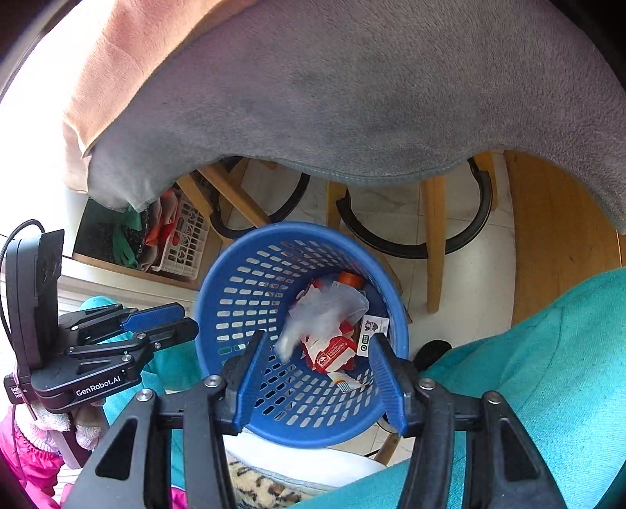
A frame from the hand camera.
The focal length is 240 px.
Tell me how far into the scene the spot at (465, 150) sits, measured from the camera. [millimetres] The spot at (465, 150) sits about 125 mm away.
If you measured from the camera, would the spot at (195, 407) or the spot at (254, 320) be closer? Looks like the spot at (195, 407).
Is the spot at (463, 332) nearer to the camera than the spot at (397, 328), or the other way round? It's the spot at (397, 328).
